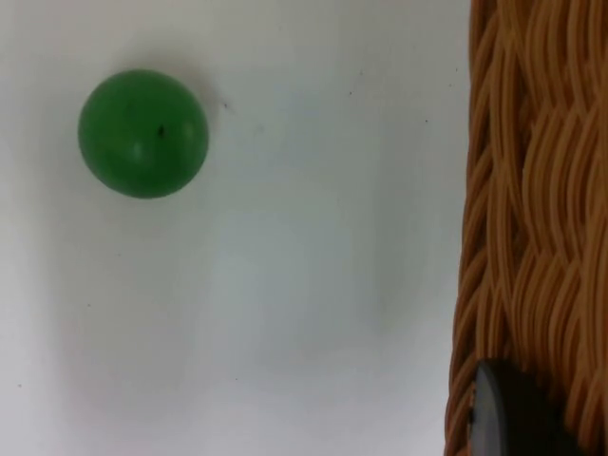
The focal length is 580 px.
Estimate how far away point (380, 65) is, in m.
0.276
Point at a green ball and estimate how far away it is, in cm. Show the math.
Pixel: (142, 125)
Endpoints: (97, 88), (189, 180)
Size in the image = √((189 - 97)² + (180 - 88)²) = 130 px
True size ≈ 4.3 cm
Distance from the camera = focal length × true size / size in the image = 580 × 4.3 / 130 = 19.2 cm
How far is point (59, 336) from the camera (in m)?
0.222
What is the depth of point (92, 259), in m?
0.224
